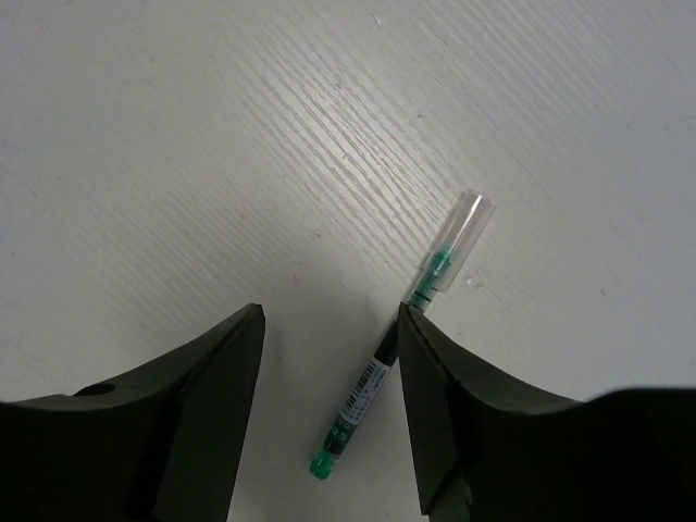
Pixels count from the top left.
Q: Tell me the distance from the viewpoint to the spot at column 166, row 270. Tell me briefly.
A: The camera is separated from the spot at column 166, row 270 by 18.4 cm.
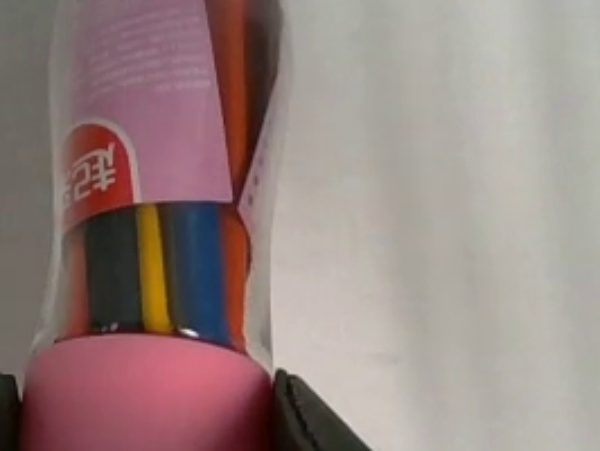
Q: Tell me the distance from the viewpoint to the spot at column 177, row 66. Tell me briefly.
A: The camera is separated from the spot at column 177, row 66 by 15.1 cm.
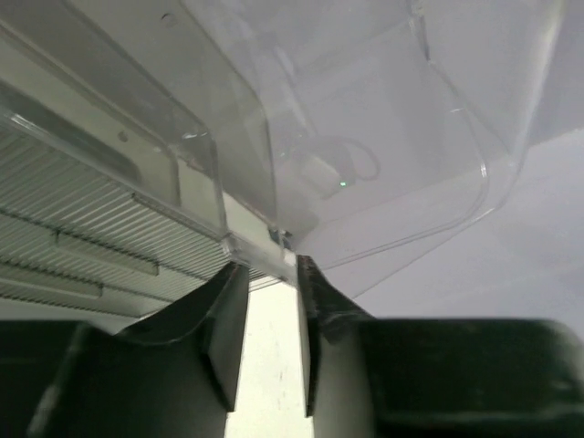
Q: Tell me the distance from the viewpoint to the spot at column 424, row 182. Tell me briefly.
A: The camera is separated from the spot at column 424, row 182 by 68.5 cm.
